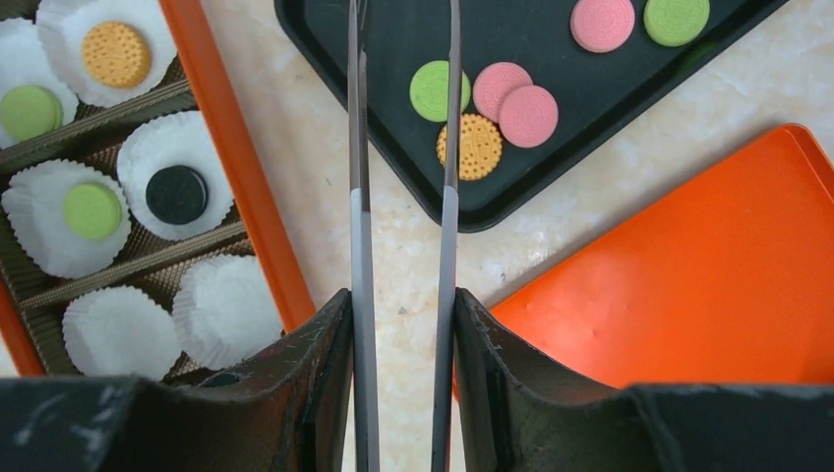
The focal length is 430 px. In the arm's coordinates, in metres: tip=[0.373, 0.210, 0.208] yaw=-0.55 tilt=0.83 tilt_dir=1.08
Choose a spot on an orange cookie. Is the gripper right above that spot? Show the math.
Orange cookie: pixel (114, 46)
Spot straight below the gripper: (423, 255)
Error right in the picture ~ -0.234 m
Error up in the picture ~ 0.157 m
Picture right, in the arm's axes = (cos(yaw), sin(yaw)) = (cos(-0.55), sin(-0.55)) = (0.853, -0.523)
Picture up, in the arm's axes = (-sin(yaw), cos(yaw)) = (0.523, 0.853)
Move = error right * picture right + error up * picture up = -0.234 * (0.853, -0.523) + 0.157 * (0.523, 0.853) = (-0.117, 0.256) m
Target = tip + move = (0.373, 0.210) + (-0.117, 0.256) = (0.256, 0.466) m
Length of the move = sqrt((-0.117)**2 + 0.256**2) = 0.281 m
Lined up (within 0.02 m)? 0.281 >= 0.02, so no
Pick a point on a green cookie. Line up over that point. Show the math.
Green cookie: pixel (430, 81)
Spot straight below the gripper: (423, 255)
Error right in the picture ~ 0.004 m
Error up in the picture ~ 0.131 m
Picture right, in the arm's axes = (cos(yaw), sin(yaw)) = (cos(-0.55), sin(-0.55)) = (0.853, -0.523)
Picture up, in the arm's axes = (-sin(yaw), cos(yaw)) = (0.523, 0.853)
Move = error right * picture right + error up * picture up = 0.004 * (0.853, -0.523) + 0.131 * (0.523, 0.853) = (0.072, 0.110) m
Target = tip + move = (0.373, 0.210) + (0.072, 0.110) = (0.445, 0.320) m
Length of the move = sqrt(0.072**2 + 0.110**2) = 0.131 m
Lined up already (within 0.02 m)? 0.131 >= 0.02, so no
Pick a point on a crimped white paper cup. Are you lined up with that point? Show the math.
Crimped white paper cup: pixel (71, 256)
Spot straight below the gripper: (423, 255)
Error right in the picture ~ -0.286 m
Error up in the picture ~ -0.004 m
Picture right, in the arm's axes = (cos(yaw), sin(yaw)) = (cos(-0.55), sin(-0.55)) = (0.853, -0.523)
Picture up, in the arm's axes = (-sin(yaw), cos(yaw)) = (0.523, 0.853)
Move = error right * picture right + error up * picture up = -0.286 * (0.853, -0.523) + (-0.004) * (0.523, 0.853) = (-0.246, 0.146) m
Target = tip + move = (0.373, 0.210) + (-0.246, 0.146) = (0.127, 0.356) m
Length of the move = sqrt((-0.246)**2 + 0.146**2) = 0.286 m
Lined up (within 0.02 m)? 0.286 >= 0.02, so no
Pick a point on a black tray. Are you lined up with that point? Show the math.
Black tray: pixel (603, 86)
Spot straight below the gripper: (423, 255)
Error right in the picture ~ 0.135 m
Error up in the picture ~ 0.130 m
Picture right, in the arm's axes = (cos(yaw), sin(yaw)) = (cos(-0.55), sin(-0.55)) = (0.853, -0.523)
Picture up, in the arm's axes = (-sin(yaw), cos(yaw)) = (0.523, 0.853)
Move = error right * picture right + error up * picture up = 0.135 * (0.853, -0.523) + 0.130 * (0.523, 0.853) = (0.183, 0.040) m
Target = tip + move = (0.373, 0.210) + (0.183, 0.040) = (0.556, 0.250) m
Length of the move = sqrt(0.183**2 + 0.040**2) = 0.187 m
Lined up (within 0.02 m)? 0.187 >= 0.02, so no
